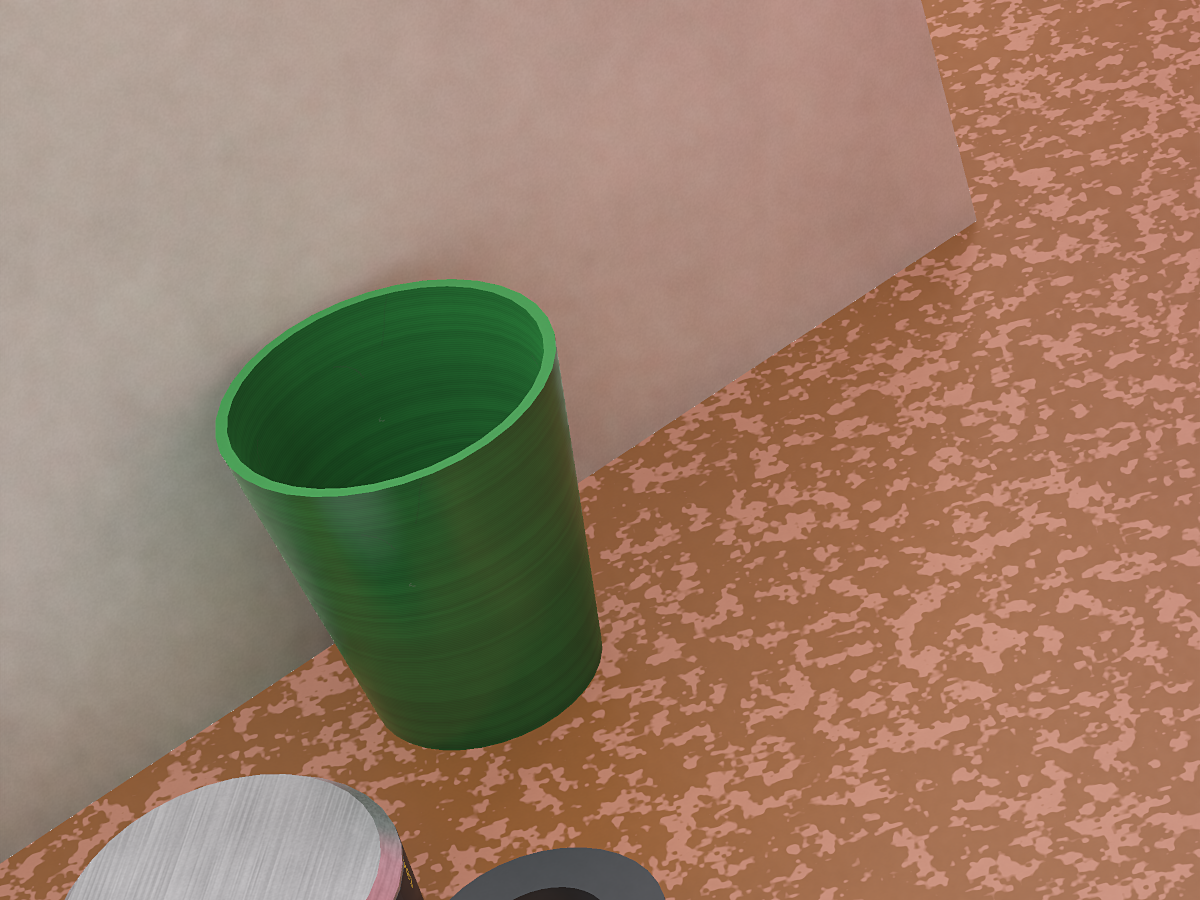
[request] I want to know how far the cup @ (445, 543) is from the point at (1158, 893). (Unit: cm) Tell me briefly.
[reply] Around 18.7 cm.
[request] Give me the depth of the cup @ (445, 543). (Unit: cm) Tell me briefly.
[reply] Roughly 98.8 cm from the viewpoint.
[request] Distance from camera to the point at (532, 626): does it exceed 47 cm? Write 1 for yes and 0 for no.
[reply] 1
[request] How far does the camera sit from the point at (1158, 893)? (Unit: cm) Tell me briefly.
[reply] Roughly 93.2 cm from the viewpoint.
